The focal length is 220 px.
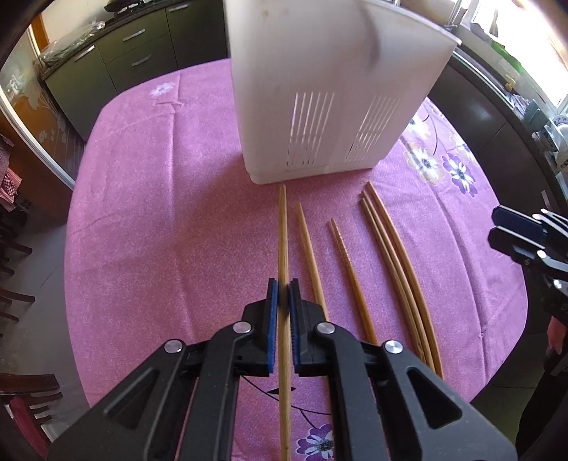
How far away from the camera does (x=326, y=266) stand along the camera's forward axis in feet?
0.55

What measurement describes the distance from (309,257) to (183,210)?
11.5 centimetres

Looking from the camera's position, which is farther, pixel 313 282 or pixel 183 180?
pixel 183 180

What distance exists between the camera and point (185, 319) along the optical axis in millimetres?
146

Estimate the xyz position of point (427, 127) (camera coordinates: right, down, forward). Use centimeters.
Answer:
(22.3, -16.0, 25.1)

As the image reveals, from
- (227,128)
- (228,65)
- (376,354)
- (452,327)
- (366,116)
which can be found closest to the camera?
(376,354)

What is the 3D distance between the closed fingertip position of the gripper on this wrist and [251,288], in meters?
0.04

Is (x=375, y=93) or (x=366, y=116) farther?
(x=366, y=116)

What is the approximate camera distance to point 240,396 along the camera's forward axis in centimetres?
12.8

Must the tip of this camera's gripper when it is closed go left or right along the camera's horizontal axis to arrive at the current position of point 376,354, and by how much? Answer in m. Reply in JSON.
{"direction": "right", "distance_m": 0.036}

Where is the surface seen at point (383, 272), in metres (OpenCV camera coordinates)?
(0.086, 0.034, 0.169)

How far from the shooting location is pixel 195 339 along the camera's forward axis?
0.464 ft

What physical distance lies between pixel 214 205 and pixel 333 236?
0.10 meters

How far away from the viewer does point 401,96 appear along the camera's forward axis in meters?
0.11

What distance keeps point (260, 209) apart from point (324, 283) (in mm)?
80

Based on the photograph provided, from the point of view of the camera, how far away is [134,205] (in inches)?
6.96

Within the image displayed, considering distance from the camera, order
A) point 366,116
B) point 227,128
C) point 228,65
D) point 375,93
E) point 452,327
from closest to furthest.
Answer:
point 375,93
point 366,116
point 452,327
point 227,128
point 228,65

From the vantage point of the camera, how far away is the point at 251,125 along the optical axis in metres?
0.12

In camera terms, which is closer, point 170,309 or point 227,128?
point 170,309

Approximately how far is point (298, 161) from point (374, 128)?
0.07 meters

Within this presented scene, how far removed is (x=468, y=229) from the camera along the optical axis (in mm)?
192

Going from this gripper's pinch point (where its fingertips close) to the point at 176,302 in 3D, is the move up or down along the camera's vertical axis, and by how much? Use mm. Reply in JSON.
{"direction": "down", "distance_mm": 20}

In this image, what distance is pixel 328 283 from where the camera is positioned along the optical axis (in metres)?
0.16

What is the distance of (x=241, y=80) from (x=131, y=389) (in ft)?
0.45

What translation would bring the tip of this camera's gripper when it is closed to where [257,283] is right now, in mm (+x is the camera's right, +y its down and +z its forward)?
(-19, 3, 30)

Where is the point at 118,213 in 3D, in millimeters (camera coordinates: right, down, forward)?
(-164, -19, 173)
